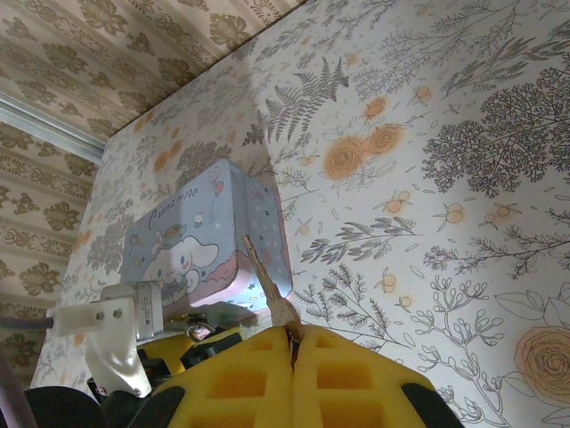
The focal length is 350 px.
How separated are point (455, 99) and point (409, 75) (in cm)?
5.7

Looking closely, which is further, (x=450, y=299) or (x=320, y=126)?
(x=320, y=126)

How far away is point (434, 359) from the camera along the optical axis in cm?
22.4

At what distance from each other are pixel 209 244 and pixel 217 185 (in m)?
0.057

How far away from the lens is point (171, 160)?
0.562 m

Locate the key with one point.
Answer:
[265, 278]

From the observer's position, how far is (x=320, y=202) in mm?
332

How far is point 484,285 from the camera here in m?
0.222

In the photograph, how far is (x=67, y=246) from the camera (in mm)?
769

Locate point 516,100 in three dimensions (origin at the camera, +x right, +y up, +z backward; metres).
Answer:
(0.166, 0.082, -0.249)

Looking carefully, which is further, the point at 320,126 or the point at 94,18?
the point at 94,18

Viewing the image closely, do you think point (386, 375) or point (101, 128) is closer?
point (386, 375)

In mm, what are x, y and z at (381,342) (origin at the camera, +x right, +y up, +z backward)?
(68, -93, -250)

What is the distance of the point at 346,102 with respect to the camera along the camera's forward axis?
0.357 m

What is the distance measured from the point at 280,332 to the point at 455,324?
182 mm

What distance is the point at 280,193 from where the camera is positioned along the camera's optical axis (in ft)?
1.219

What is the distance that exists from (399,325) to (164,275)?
8.16 inches

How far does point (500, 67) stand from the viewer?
0.266 m
